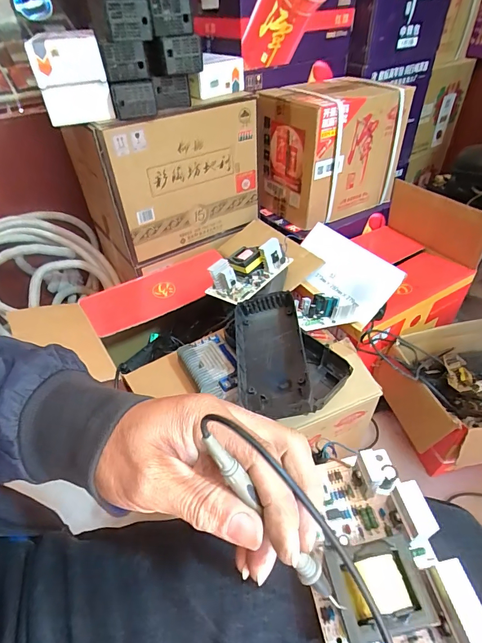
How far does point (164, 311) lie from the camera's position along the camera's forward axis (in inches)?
33.26

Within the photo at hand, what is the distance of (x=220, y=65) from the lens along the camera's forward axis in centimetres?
81.1

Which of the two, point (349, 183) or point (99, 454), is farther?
point (349, 183)

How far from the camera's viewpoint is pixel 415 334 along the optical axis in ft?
2.719

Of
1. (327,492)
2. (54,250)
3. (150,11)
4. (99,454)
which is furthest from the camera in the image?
(54,250)

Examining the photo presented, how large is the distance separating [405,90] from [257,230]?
47.1cm

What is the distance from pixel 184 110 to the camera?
0.759 metres

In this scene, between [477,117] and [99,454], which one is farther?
[477,117]

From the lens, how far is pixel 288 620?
0.247 meters

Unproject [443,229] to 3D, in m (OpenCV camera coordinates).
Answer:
(0.497, -0.226, 0.889)

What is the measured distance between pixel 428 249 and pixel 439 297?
168 mm

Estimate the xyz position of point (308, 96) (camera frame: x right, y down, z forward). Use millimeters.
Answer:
(149, -495, 797)

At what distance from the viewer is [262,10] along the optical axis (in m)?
0.795

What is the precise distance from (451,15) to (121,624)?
5.413ft

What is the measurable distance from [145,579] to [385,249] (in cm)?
95.7

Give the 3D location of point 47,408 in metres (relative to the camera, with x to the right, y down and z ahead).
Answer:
(-0.129, 0.058, 0.241)

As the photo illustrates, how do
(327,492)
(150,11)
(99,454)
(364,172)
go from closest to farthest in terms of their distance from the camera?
(99,454), (327,492), (150,11), (364,172)

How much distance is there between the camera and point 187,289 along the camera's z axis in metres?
0.901

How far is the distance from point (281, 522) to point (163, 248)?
2.635 feet

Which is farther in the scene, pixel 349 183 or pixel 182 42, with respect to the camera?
pixel 349 183

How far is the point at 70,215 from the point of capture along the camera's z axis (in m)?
1.128

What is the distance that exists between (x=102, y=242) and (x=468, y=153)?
49.95 inches

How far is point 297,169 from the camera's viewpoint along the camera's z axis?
894mm
